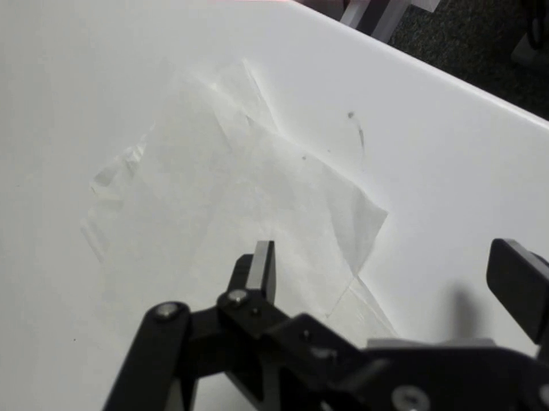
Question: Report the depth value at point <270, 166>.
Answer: 226 millimetres

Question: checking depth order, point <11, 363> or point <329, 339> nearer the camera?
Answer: point <329, 339>

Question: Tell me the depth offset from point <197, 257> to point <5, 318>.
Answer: 106 millimetres

